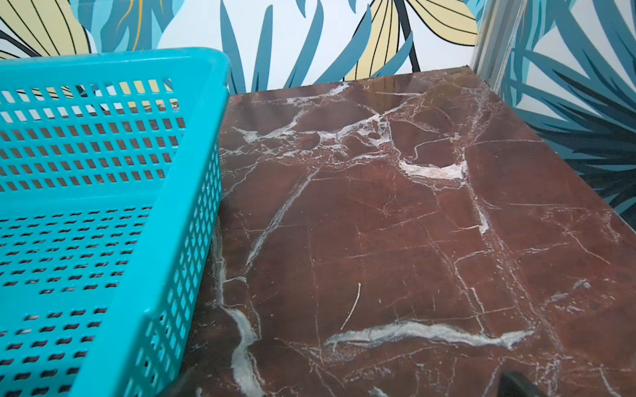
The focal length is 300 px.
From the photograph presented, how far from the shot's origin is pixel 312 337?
19.4 cm

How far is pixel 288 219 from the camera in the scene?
26.2cm

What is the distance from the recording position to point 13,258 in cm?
26.0

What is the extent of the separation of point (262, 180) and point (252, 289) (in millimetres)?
108

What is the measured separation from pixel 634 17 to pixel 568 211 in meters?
0.164

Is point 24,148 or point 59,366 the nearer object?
point 59,366

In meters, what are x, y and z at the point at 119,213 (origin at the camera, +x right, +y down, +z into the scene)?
(-0.171, 0.013, 0.283)

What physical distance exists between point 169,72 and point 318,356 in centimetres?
22.0

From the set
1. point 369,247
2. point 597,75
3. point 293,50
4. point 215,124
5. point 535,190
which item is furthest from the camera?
point 293,50

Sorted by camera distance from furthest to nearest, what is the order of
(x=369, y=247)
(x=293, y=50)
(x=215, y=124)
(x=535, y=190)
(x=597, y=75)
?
(x=293, y=50) → (x=597, y=75) → (x=535, y=190) → (x=369, y=247) → (x=215, y=124)

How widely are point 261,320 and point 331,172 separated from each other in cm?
14.4

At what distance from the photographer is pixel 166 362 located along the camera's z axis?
0.151m

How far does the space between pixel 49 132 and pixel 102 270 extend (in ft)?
0.380

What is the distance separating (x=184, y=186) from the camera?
0.455ft

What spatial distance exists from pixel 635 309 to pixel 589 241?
5.3 centimetres

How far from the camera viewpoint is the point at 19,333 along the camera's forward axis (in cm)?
21.5

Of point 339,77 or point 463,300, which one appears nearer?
point 463,300

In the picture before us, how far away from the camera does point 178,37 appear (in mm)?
398

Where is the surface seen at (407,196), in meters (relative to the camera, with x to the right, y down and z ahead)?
(0.081, -0.001, 0.268)

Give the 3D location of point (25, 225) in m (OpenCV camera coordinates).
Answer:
(-0.247, 0.023, 0.284)

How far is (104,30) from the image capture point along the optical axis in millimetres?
387

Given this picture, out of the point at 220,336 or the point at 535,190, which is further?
the point at 535,190

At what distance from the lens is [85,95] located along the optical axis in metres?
0.256
